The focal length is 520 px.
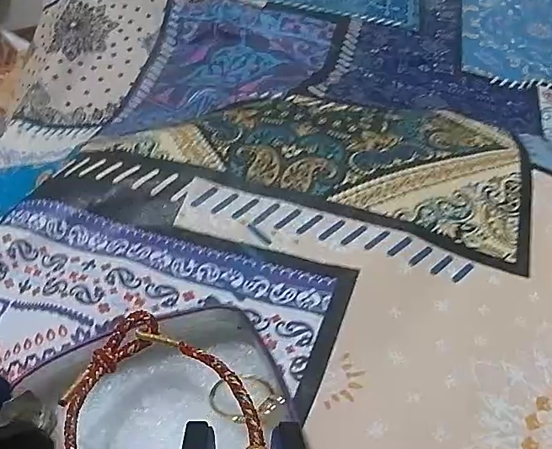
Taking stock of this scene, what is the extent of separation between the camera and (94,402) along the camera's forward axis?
0.147 m

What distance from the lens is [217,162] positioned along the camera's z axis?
0.250 m

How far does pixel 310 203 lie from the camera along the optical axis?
23.7 centimetres

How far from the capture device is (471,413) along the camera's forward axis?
0.550ft

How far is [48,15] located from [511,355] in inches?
25.53

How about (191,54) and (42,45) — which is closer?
(191,54)

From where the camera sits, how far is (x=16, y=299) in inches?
8.38

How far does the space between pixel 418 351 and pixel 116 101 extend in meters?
0.431

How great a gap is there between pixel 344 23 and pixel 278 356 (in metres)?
0.477

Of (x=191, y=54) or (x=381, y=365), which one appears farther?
(x=191, y=54)

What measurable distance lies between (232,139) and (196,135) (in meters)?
0.019

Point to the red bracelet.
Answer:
(158, 419)

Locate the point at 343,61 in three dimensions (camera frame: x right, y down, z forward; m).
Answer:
(0.071, -0.171, 0.521)

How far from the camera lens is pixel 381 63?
521mm

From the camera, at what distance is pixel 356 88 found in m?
0.470

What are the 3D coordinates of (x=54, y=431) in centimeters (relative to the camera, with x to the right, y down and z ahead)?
(-6.8, 6.2, 13.9)

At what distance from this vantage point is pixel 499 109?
1.544ft

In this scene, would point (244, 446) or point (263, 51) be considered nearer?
point (244, 446)
